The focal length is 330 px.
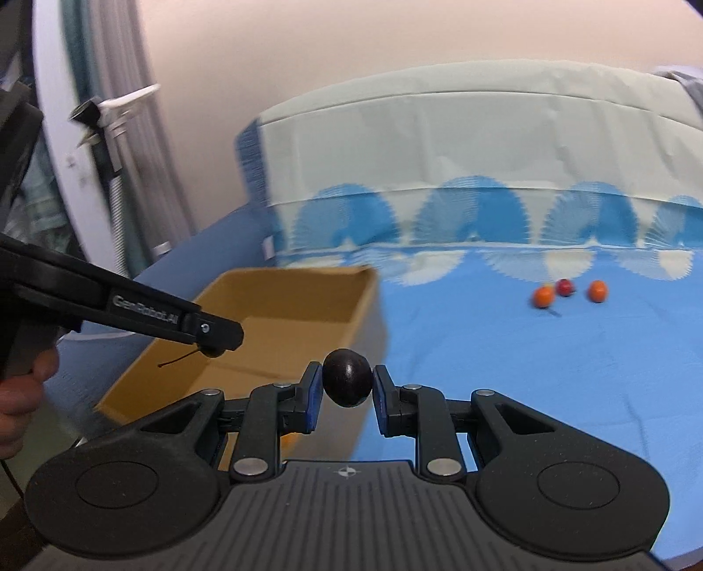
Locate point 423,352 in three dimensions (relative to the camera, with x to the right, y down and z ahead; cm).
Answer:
(11.3, 8.8, 48.1)

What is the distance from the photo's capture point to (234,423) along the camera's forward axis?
0.086 m

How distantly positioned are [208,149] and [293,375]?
0.911 m

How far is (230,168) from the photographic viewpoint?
100.6 centimetres

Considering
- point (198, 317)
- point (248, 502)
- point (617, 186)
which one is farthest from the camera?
point (617, 186)

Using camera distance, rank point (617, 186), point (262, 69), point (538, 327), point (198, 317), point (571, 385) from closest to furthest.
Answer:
1. point (198, 317)
2. point (571, 385)
3. point (538, 327)
4. point (617, 186)
5. point (262, 69)

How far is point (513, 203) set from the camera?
629mm

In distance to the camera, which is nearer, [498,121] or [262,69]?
[498,121]

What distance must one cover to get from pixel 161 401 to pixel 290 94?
0.834 metres

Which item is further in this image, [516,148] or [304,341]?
[516,148]

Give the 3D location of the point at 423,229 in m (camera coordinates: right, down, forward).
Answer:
(0.167, -0.142, 0.712)

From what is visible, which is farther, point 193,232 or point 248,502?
point 193,232

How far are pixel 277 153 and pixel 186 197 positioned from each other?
1.874 feet

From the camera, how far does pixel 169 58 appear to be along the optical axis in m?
0.809

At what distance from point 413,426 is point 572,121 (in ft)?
2.463

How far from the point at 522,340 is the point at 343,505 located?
0.477m

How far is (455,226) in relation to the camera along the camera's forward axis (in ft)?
2.258

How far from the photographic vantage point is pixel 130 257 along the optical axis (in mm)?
871

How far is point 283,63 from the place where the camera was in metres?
0.756

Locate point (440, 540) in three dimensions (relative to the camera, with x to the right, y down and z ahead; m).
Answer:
(0.014, 0.037, 0.037)

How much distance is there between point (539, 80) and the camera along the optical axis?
507mm

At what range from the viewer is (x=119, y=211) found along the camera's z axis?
75.2 cm

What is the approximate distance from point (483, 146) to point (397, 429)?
2.235 ft
